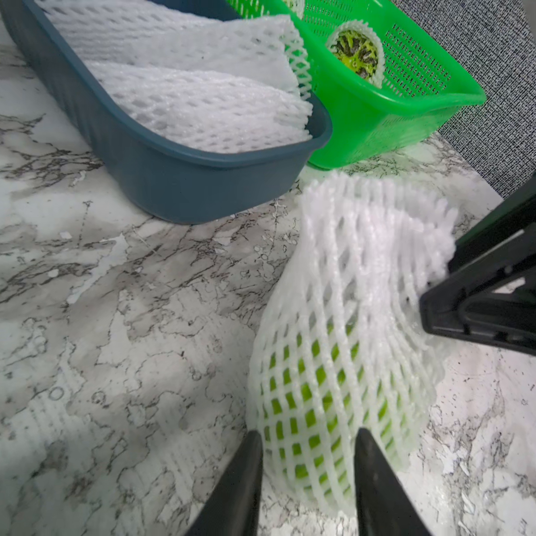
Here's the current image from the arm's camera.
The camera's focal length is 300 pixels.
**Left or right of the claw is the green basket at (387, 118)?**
right

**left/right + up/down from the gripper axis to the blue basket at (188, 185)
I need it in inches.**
2.5 to the left / 2.1 up

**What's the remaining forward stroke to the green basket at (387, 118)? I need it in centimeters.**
21.5

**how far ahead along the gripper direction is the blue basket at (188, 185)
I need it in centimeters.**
10.4

